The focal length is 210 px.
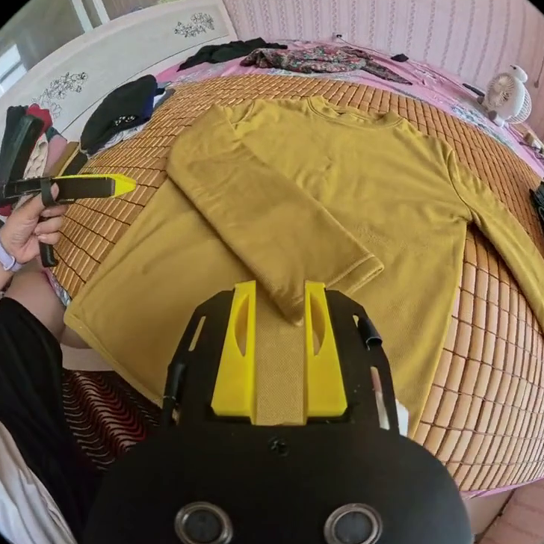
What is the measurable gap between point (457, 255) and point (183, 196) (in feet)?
1.217

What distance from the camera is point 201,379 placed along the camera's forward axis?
0.065 meters

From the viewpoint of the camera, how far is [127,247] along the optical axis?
248 mm

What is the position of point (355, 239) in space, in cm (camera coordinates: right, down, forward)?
(8.7, -3.5, 20.7)

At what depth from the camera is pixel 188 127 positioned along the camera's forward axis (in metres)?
0.392

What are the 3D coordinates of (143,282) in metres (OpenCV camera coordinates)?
(-0.154, 0.011, 0.225)

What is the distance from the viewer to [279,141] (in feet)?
1.035

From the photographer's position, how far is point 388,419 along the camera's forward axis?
50 millimetres

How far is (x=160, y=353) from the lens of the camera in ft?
0.635

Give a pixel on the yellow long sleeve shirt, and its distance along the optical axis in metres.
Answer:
(369,193), 0.246 metres

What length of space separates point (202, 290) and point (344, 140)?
0.323 m

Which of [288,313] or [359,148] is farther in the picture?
[359,148]

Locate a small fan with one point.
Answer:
[508, 93]

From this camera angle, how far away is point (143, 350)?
196 mm

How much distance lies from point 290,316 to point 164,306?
0.138 metres

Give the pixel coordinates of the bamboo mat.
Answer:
(503, 381)

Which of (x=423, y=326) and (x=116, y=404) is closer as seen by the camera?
(x=423, y=326)

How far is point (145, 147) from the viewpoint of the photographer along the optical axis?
39.6 centimetres

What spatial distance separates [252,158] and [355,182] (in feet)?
0.513

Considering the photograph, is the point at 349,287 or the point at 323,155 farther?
the point at 323,155
